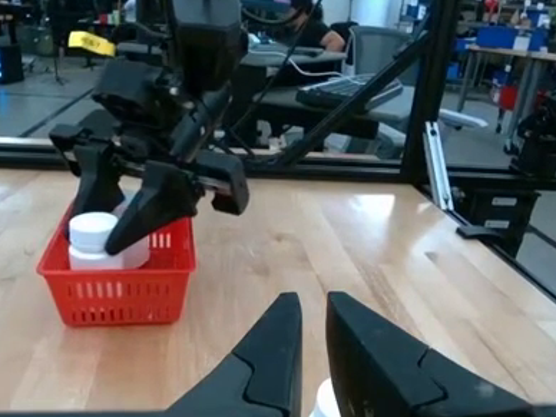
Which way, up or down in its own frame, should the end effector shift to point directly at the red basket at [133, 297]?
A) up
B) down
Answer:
B
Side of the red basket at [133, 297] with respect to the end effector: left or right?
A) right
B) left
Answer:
B
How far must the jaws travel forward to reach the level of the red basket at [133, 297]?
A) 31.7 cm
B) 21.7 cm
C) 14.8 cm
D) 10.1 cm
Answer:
B
